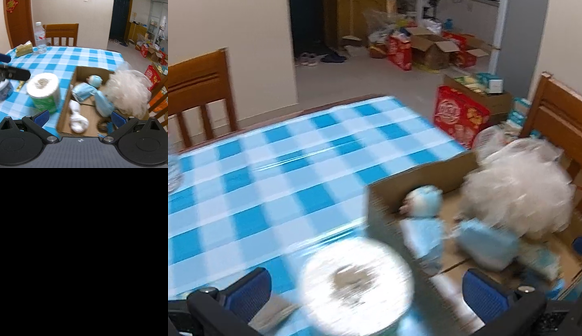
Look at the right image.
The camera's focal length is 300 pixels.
Report the point-to-point distance between the checked table at pixel (257, 179) and the white puff at pixel (518, 191). Round it.
=> ~41 centimeters
What's the depth of the paper roll at pixel (358, 292) in this frame? Round it.
=> ~24 centimeters
What depth would a depth sensor at the camera report for the checked table at pixel (257, 179)? Round it.
=> ~50 centimeters
